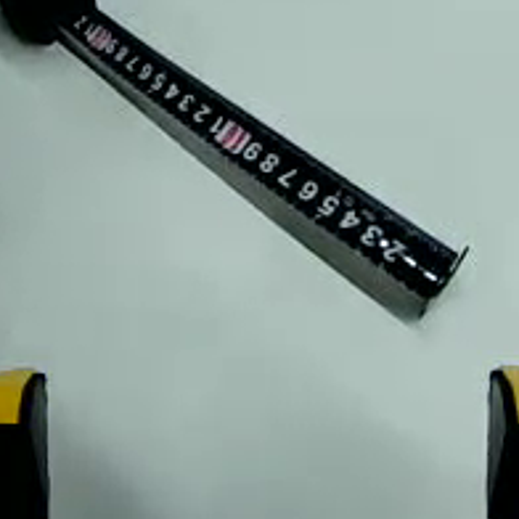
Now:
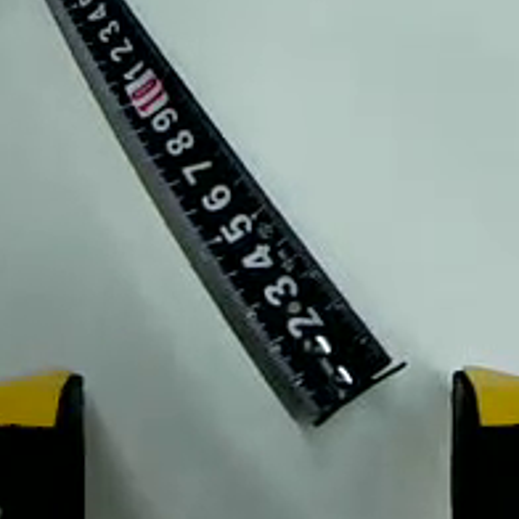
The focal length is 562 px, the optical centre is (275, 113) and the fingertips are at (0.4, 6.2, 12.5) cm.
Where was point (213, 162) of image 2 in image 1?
[299, 170]
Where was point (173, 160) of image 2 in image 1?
[271, 176]
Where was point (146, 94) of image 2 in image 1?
[232, 137]
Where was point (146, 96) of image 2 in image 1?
[233, 139]
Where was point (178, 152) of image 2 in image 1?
[270, 169]
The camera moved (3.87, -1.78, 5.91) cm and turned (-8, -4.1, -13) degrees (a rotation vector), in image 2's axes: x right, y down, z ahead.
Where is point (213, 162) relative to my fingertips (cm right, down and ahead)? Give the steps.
In image 1: (299, 170)
Lens distortion: small
With the camera's turn undone = (299, 170) rotated by (8, 4.1, 13) degrees = (334, 101)
Shift in x = 334 − 213 = 121 px
Pixels from centre = 334 − 275 = 59 px
Depth = (focal length × move right − pixels from centre × move ahead) ÷ shift = (562 × 3.87 − 59 × 5.91) ÷ 121 = (2174.94 − 348.69) ÷ 121 = 1826.25 ÷ 121 = 15.1 cm
Right of the camera = (x − centre x) × depth ÷ focal length = (213 − 275) × 15.1 ÷ 562 = -1.7 cm
Down from the camera = (y − centre y) × depth ÷ focal length = (162 − 113) × 15.1 ÷ 562 = 1.3 cm
Offset = (right, down, depth) − fingertips = (-1.7, 1.3, 15.1) − (0.4, 6.2, 12.5) = (-2.1, -4.9, 2.6) cm
Would the fingertips close on that exact spot? no
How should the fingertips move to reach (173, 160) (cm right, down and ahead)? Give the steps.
In image 1: (271, 176)
Lens distortion: small
With the camera's turn undone = (271, 176) rotated by (8, 4.1, 13) degrees = (306, 100)
Shift in x = 306 − 173 = 133 px
Pixels from centre = 306 − 275 = 31 px
Depth = (focal length × move right − pixels from centre × move ahead) ÷ shift = (562 × 3.87 − 31 × 5.91) ÷ 133 = (2174.94 − 183.21) ÷ 133 = 1991.73 ÷ 133 = 15.0 cm
Right of the camera = (x − centre x) × depth ÷ focal length = (173 − 275) × 15.0 ÷ 562 = -2.7 cm
Down from the camera = (y − centre y) × depth ÷ focal length = (160 − 113) × 15.0 ÷ 562 = 1.3 cm
Offset = (right, down, depth) − fingertips = (-2.7, 1.3, 15.0) − (0.4, 6.2, 12.5) = (-3.1, -4.9, 2.5) cm
Would the fingertips close on that exact spot? no
